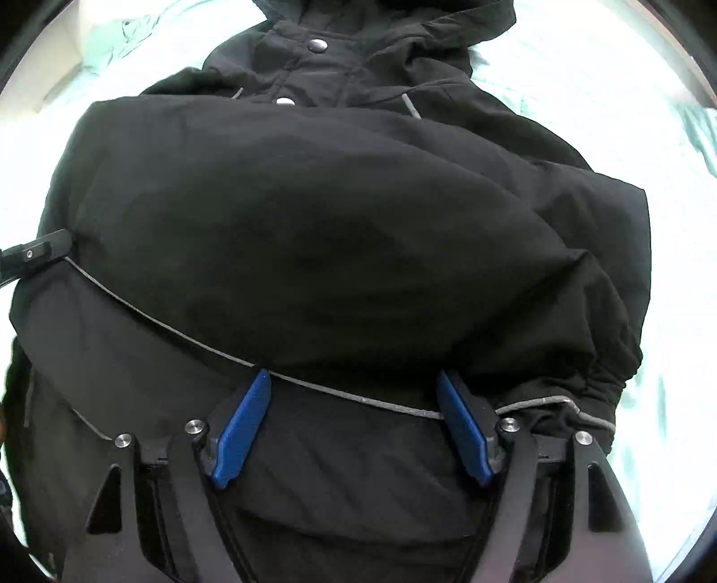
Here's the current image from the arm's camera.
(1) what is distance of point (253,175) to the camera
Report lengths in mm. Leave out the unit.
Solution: 86
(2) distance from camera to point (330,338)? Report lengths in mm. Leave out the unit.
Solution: 98
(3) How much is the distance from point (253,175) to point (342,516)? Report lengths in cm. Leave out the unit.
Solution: 12.5
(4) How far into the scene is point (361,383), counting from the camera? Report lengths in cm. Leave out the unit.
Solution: 10.8
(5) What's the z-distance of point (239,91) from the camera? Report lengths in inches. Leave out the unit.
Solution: 6.8
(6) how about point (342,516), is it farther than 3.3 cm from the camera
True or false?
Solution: true
